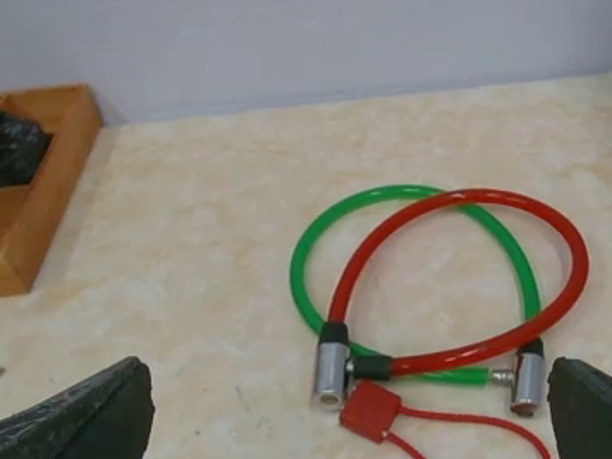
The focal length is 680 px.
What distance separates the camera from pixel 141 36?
71.2cm

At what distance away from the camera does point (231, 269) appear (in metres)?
0.578

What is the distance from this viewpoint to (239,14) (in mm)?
690

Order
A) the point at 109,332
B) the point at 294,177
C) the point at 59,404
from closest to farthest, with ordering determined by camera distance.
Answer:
the point at 59,404 < the point at 109,332 < the point at 294,177

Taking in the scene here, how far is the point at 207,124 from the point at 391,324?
0.345m

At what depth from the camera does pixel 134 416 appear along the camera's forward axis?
0.458 ft

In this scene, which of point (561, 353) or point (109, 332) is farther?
point (109, 332)

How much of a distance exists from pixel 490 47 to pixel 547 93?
0.077m

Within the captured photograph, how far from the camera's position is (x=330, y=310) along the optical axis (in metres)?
0.497

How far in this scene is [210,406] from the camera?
1.574 feet

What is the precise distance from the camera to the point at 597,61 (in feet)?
2.310

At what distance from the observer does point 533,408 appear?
0.421 meters

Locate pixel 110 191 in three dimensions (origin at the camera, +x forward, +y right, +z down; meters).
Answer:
(0.686, -0.190, -0.036)

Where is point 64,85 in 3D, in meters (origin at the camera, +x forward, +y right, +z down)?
(0.755, -0.255, -0.152)

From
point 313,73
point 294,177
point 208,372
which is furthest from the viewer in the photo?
point 313,73

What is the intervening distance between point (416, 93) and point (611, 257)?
0.297 metres

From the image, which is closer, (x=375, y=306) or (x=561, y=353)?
(x=561, y=353)

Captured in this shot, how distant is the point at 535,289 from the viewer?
49.6 centimetres

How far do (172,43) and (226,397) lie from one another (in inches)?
15.51

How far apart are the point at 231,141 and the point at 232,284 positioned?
0.204 m

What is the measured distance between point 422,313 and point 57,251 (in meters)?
0.338

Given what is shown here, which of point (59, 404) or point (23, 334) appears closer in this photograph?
point (59, 404)

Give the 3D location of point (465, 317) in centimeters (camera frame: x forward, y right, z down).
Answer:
(49.9, 12.1, 6.6)
